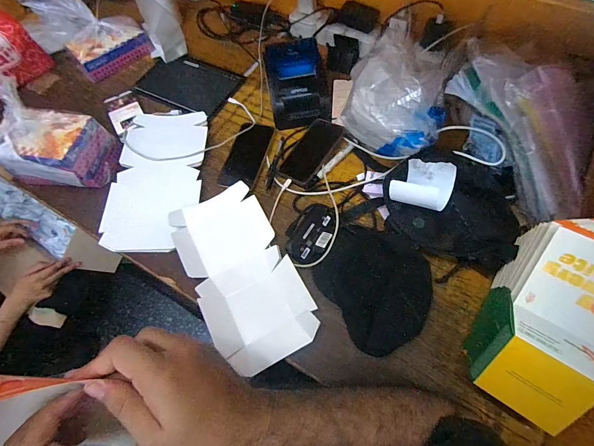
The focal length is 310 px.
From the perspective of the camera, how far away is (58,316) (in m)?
0.92

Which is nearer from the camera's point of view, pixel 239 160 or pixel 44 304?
pixel 239 160

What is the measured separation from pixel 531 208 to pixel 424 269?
204 mm

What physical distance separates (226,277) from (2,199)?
3.316ft

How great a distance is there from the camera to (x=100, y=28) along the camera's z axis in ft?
2.60

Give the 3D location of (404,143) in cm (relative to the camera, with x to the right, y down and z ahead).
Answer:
(17.1, -12.7, 49.9)

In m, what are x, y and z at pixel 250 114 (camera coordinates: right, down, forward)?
(-0.109, -0.252, 0.727)

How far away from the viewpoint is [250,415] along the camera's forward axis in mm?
266

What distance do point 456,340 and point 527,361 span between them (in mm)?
153

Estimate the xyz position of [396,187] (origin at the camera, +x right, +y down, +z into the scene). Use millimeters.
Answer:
(166, -60, 522)

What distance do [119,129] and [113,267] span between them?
1.586ft

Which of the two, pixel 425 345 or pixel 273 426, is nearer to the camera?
pixel 273 426

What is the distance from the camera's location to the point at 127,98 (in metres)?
0.77

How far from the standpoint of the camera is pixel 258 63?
2.663ft

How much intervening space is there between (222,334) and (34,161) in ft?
1.51

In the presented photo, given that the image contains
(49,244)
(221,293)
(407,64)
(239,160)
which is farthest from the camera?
(49,244)

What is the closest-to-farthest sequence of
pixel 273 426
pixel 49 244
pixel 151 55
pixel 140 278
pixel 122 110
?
pixel 273 426 → pixel 122 110 → pixel 151 55 → pixel 49 244 → pixel 140 278

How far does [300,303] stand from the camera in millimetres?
518

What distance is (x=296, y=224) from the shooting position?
0.56 m

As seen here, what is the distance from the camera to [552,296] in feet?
1.19

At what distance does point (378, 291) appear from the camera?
0.52m

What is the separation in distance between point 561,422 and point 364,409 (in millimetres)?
215

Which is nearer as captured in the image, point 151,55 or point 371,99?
point 371,99
